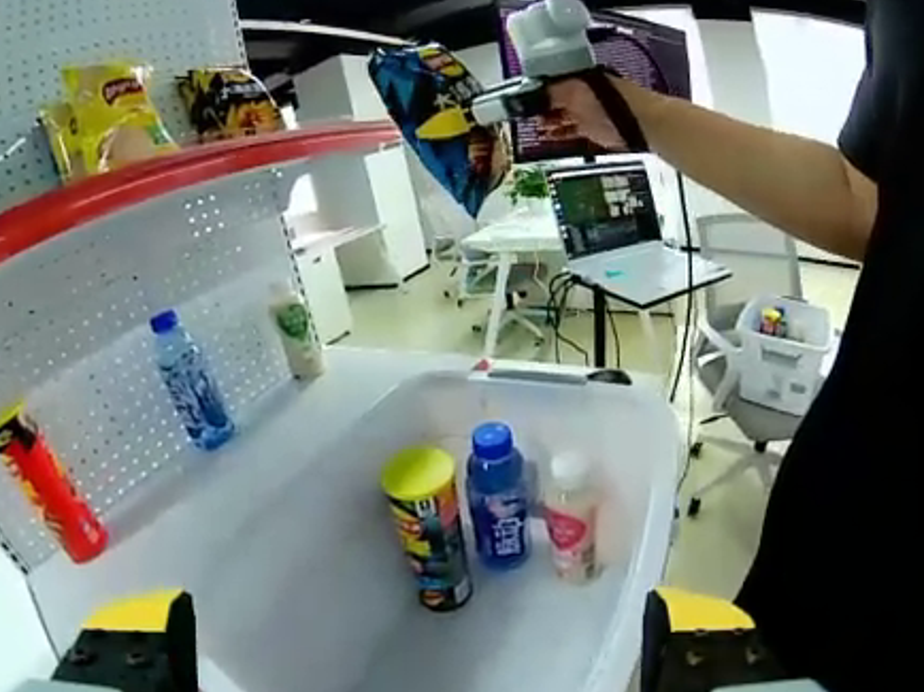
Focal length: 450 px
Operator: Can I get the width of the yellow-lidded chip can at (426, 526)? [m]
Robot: I'd say 0.062 m.
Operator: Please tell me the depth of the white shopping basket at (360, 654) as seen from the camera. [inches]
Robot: 17.2 in.
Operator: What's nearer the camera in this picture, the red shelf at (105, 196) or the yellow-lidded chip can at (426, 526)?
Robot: The red shelf is closer to the camera.
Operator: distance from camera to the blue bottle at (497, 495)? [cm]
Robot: I'd estimate 44.6 cm.
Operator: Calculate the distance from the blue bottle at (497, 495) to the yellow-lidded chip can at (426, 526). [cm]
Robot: That's roughly 8.5 cm.
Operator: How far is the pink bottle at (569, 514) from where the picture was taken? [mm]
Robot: Around 417 mm.
